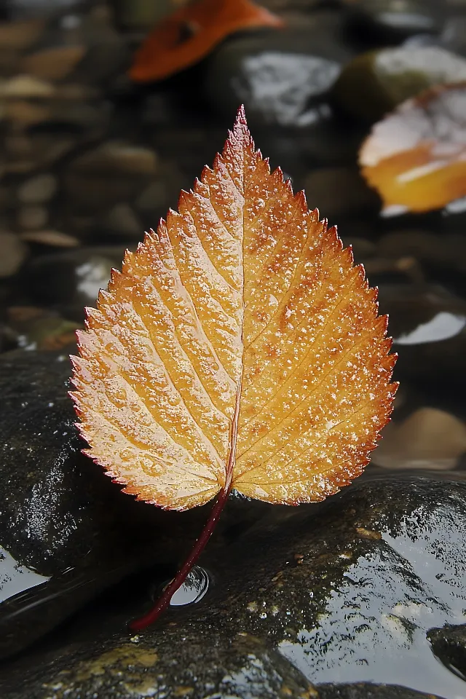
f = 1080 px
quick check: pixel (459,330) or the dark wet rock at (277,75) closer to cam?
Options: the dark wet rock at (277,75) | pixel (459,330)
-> pixel (459,330)
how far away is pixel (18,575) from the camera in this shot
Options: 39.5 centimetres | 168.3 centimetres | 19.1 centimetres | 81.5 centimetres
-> 19.1 centimetres
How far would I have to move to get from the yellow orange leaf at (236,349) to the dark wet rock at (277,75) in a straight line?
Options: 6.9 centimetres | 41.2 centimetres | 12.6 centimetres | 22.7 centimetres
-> 22.7 centimetres
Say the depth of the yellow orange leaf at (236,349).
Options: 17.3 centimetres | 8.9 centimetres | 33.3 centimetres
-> 17.3 centimetres
